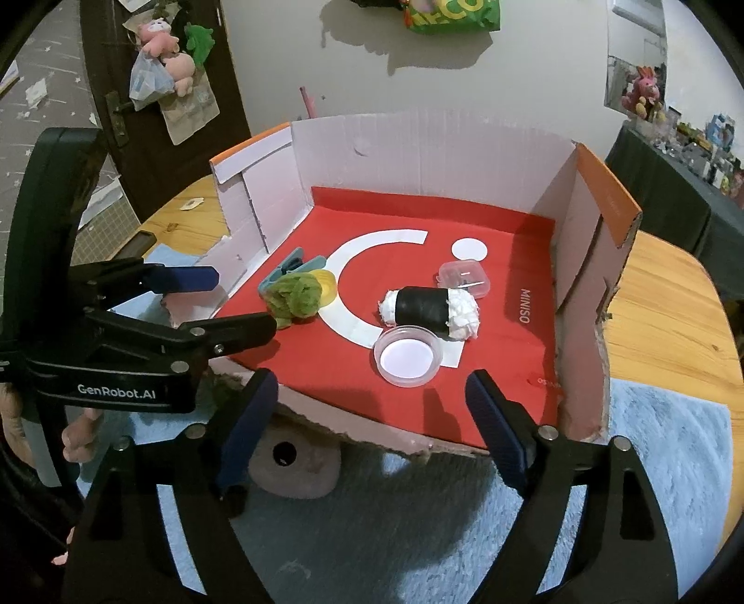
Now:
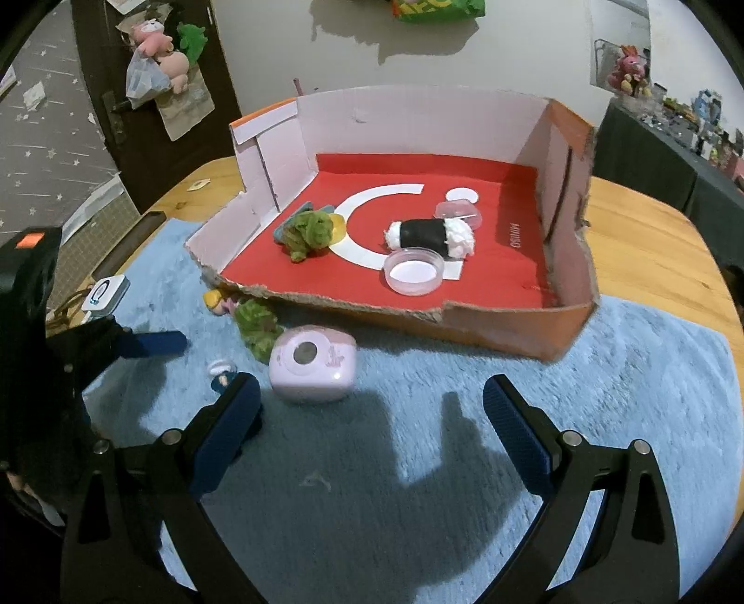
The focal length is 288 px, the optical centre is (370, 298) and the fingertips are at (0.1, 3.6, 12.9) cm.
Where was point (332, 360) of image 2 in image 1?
[311, 465]
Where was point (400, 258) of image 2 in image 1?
[394, 337]
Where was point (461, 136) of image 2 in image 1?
[474, 178]
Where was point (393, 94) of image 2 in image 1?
[399, 124]
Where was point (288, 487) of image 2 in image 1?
[267, 570]
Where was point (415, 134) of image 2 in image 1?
[421, 173]
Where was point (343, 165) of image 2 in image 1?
[341, 201]
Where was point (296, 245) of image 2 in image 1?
[280, 311]
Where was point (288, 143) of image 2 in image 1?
[279, 176]
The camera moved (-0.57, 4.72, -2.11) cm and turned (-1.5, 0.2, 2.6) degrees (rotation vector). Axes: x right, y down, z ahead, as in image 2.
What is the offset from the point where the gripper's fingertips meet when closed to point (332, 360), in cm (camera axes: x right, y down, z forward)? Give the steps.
In image 1: (311, 465)
Lens distortion: too large to triangulate
Estimated depth ≈ 14.2 cm
Right of the camera = (x - centre x) * depth / focal length = (332 - 370) * 14.2 / 288 = -1.9 cm
Down from the camera = (y - centre y) * depth / focal length = (360 - 298) * 14.2 / 288 = 3.1 cm
Offset = (right, down, depth) - fingertips = (-1.9, 3.1, 14.2) - (0.1, 3.6, 12.9) = (-2.0, -0.5, 1.3) cm
Is that point where the fingertips would close? maybe
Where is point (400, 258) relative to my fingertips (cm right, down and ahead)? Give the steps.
In image 1: (394, 337)
Lens distortion: small
With the camera's turn undone = (394, 337) rotated by (1.5, -0.2, -2.6) degrees = (394, 328)
Disparity in y = 328 - 258 = 70 px
Pixels from centre = 328 - 298 = 30 px
Depth = (focal length * move down - pixels from centre * move ahead) / disparity = (288 * 4.72 - 30 * (-2.11)) / 70 = (1359.36 - (-63.3)) / 70 = 1422.66 / 70 = 20.3 cm
Right of the camera = (x - centre x) * depth / focal length = (400 - 370) * 20.3 / 288 = 2.1 cm
Down from the camera = (y - centre y) * depth / focal length = (258 - 298) * 20.3 / 288 = -2.8 cm
Offset = (right, down, depth) - fingertips = (2.1, -2.8, 20.3) - (0.1, 3.6, 12.9) = (2.0, -6.4, 7.4) cm
Is that point where the fingertips would close? no
